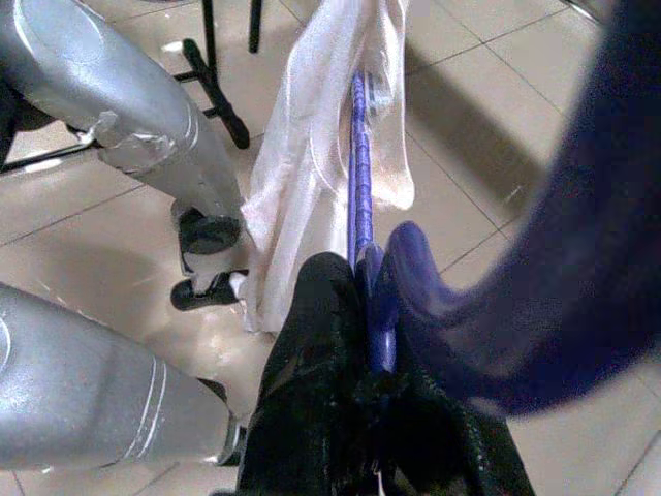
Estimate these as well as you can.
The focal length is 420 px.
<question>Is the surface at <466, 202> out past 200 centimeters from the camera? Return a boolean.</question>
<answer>false</answer>
